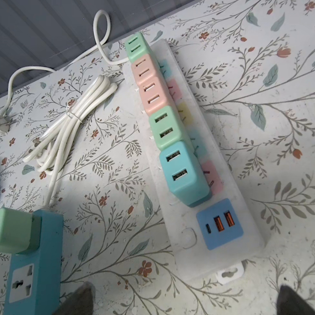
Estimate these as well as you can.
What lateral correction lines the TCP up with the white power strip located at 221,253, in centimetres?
Right 3.3cm.
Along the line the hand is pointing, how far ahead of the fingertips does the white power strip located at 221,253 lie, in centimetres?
7.4cm.
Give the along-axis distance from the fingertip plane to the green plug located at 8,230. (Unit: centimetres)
12.4cm.
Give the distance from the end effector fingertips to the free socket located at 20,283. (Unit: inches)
10.3in.
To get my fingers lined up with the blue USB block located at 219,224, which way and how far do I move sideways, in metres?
Right 0.033m.
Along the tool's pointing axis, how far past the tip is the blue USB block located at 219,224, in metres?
0.093m.
